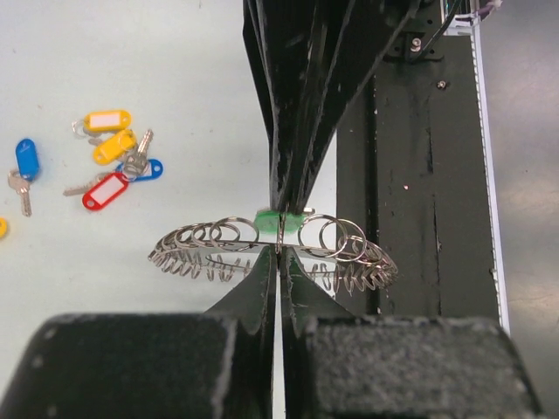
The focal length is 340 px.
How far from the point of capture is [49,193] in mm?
345

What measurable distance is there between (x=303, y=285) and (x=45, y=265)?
33.0cm

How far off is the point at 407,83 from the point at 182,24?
0.885 feet

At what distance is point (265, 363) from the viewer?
0.169ft

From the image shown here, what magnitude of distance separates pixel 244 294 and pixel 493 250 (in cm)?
34.2

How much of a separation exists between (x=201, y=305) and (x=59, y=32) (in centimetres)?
35.2

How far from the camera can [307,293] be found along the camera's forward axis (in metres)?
0.092

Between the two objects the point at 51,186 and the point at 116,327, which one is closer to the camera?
the point at 116,327

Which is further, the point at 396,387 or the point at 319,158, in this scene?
the point at 319,158

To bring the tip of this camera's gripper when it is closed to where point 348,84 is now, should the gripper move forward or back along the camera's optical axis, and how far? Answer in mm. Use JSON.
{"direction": "back", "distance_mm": 51}

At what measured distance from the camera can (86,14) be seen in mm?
395

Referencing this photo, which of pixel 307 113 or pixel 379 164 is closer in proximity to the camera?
pixel 307 113

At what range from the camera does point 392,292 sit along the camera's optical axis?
1.093ft

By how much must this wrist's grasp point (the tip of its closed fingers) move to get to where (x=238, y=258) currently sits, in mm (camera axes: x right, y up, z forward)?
(-41, -28, 188)

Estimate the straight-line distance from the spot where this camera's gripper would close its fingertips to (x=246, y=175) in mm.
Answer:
218

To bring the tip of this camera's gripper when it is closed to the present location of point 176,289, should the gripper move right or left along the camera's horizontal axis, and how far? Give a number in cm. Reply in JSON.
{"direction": "left", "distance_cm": 10.0}

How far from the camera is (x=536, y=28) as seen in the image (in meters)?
0.411

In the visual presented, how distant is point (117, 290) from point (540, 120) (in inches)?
19.23

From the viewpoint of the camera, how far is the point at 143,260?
0.333 meters

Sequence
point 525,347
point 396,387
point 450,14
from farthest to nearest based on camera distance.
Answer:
point 450,14
point 525,347
point 396,387

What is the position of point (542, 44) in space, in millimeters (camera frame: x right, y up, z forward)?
(312, 201, 406)

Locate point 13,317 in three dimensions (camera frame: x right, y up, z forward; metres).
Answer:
(-0.251, -0.098, 0.316)

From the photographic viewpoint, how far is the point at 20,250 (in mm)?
330

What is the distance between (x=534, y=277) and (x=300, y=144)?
350 millimetres

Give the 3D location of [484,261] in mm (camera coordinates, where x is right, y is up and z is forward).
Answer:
(205, -50, 343)

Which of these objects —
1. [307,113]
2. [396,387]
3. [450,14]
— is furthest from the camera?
[450,14]

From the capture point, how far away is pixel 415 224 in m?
0.350
